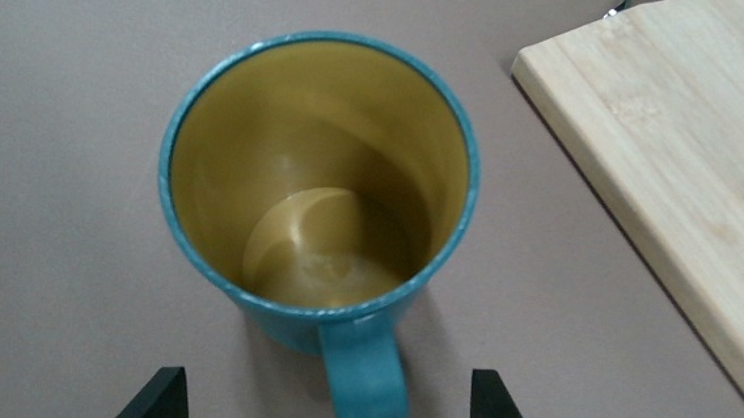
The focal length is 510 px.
In this gripper-camera shot, is the cup positioned more than 2 inches from the fingertips, measured point to point? (yes/no)
yes

Spatially speaking, is the handle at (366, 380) on the right-hand side of the gripper? (yes/no)
yes

Considering only the image's vertical axis, to reach the cup, which way does the handle need to move?
up

camera-relative depth of the cup versus the handle: farther or closer?
farther

